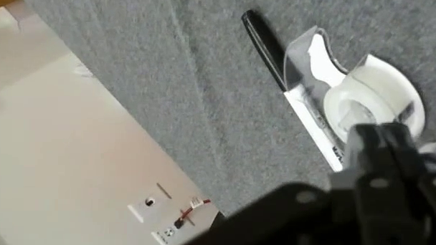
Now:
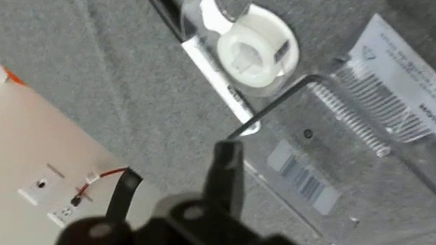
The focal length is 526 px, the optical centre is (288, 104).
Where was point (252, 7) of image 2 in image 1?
[369, 58]
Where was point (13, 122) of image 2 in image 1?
[131, 139]
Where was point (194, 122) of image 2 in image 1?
[291, 178]
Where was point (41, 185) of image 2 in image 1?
[149, 203]
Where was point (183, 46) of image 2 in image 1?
[285, 95]
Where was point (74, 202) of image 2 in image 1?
[177, 224]
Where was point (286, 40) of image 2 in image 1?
[410, 102]
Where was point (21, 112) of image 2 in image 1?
[139, 130]
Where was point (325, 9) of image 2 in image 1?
out of view
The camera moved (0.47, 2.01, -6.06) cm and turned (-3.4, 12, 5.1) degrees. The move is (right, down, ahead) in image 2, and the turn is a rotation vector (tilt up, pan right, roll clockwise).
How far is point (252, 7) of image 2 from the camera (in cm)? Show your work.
Match in image 1: (369, 58)
Lens distortion: small
With the camera's turn undone = (369, 58) rotated by (3.4, -12, -5.1) degrees = (253, 25)
Shift in y = 25 - 7 = 18 px
Pixels from centre = 25 - 104 = -79 px
Depth = (focal length * move down - pixels from centre * move ahead) / shift = (526 * 2.01 - (-79) * (-6.06)) / 18 = (1057.26 - 478.74) / 18 = 578.52 / 18 = 32.1 cm
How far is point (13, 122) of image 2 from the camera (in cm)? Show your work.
Match in image 1: (131, 139)
Lens distortion: small
With the camera's turn undone = (131, 139) rotated by (3.4, -12, -5.1) degrees = (5, 130)
Shift in x = 5 - 13 = -8 px, too small to triangulate
Estimated depth: about 174.3 cm
